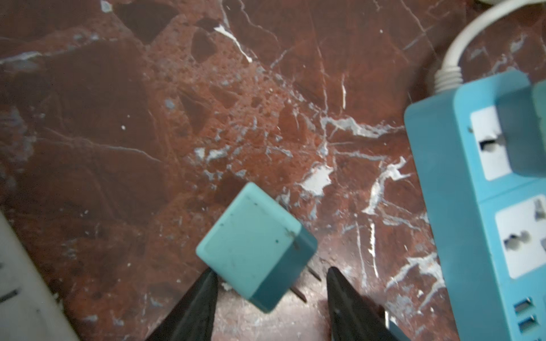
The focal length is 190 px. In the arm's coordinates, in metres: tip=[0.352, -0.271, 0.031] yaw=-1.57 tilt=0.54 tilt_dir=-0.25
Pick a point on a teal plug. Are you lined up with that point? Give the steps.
Teal plug: pixel (256, 245)
Where the gripper would land: (272, 277)
Error right in the image ≈ -0.009 m
Error up in the image ≈ 0.018 m
Image right, in the arm's axes = (cos(yaw), sin(yaw)) = (cos(-1.57), sin(-1.57)) = (0.001, -1.000)
Image up, in the arm's axes = (-sin(yaw), cos(yaw)) = (1.000, 0.001)
Move = error right × image right + error up × image up = -0.009 × (0.001, -1.000) + 0.018 × (1.000, 0.001) = (0.018, 0.009) m
Target = tip + move = (0.352, -0.271) + (0.018, 0.009) = (0.370, -0.262) m
Length of the move = √(0.018² + 0.009²) = 0.02012 m
Lined up (within 0.02 m)? 0.02012 ≥ 0.02, so no
